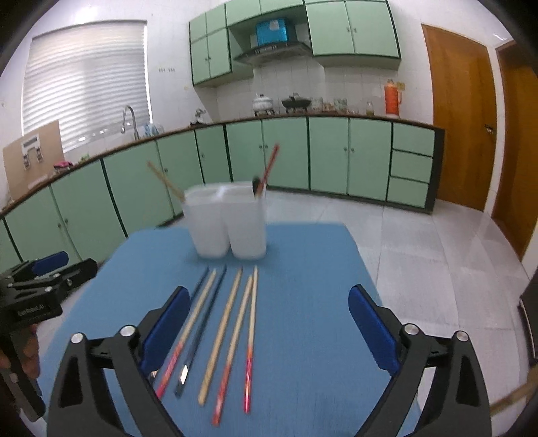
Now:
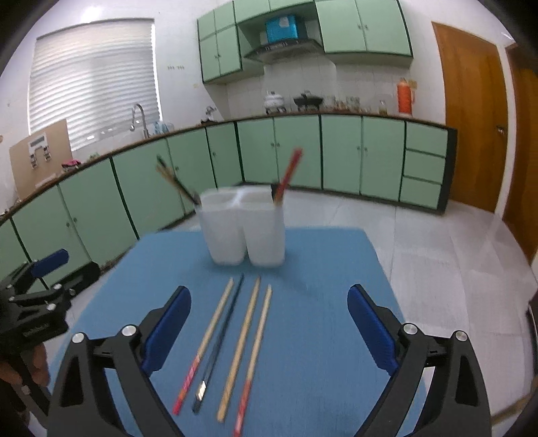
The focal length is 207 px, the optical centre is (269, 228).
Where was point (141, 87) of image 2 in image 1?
[132, 89]
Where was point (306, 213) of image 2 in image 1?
[293, 214]
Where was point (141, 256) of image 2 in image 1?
[130, 252]
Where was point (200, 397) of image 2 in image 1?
[182, 381]
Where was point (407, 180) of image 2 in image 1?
[394, 180]
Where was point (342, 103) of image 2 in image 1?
[329, 105]
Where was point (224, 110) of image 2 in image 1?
[214, 113]
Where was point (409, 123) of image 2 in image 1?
[395, 124]
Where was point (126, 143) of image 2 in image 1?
[117, 144]
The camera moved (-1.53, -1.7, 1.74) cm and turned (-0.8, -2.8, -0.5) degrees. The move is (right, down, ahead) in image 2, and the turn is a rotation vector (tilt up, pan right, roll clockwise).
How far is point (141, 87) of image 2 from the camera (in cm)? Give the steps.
Same point in image 1: (132, 89)
Lens distortion: too large to triangulate
Depth by eye ≈ 141.6 cm
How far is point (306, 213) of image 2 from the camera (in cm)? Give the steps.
Same point in image 1: (293, 214)
Lens distortion: small
Corrected for the turn = (293, 214) rotated by (0.8, 2.8, 0.5) degrees = (303, 211)
Disparity in x = 303 - 306 = -3 px, too small to triangulate
Depth by eye ≈ 160.4 cm
